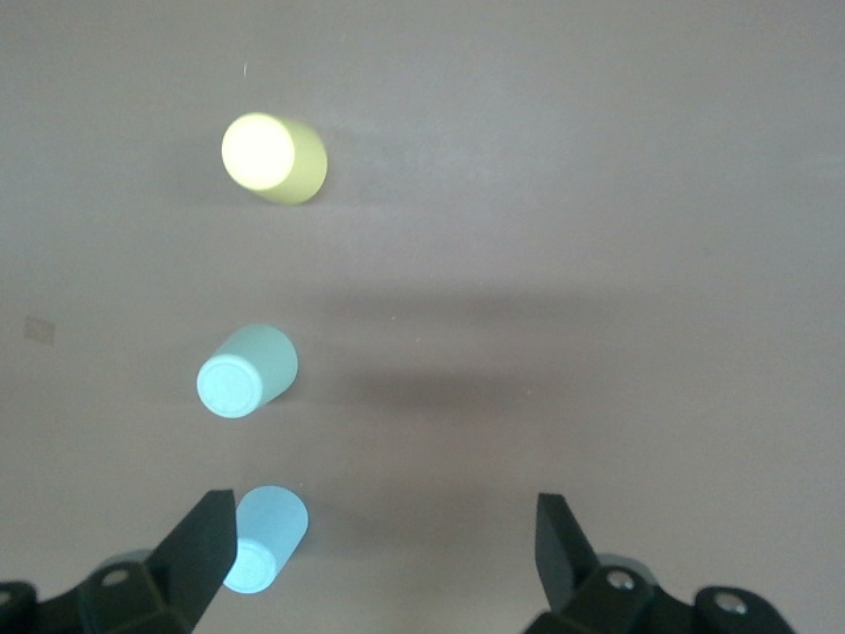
After a forward step of 20 inches, would the gripper's fingertips sit short of the light blue cup located at x=254, y=366? Answer in JSON. Answer: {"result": false}
which way from the jaws is the yellow cup located at x=273, y=157 in the image, right or left? Answer in JSON. Answer: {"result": "left"}
To get the light blue cup located at x=254, y=366 to the horizontal middle of the wrist-camera image, which way does it need to be moved sideways? Answer in JSON. Answer: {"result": "right"}
If the robot picked up the yellow cup located at x=273, y=157, which way would it have to carry it in the image to reach the light blue cup located at x=254, y=366, down or up? Answer in JSON. Answer: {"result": "down"}
If the gripper were moved 8 inches forward, would its fingertips pass beyond the yellow cup located at x=273, y=157? Answer in JSON. Answer: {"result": false}
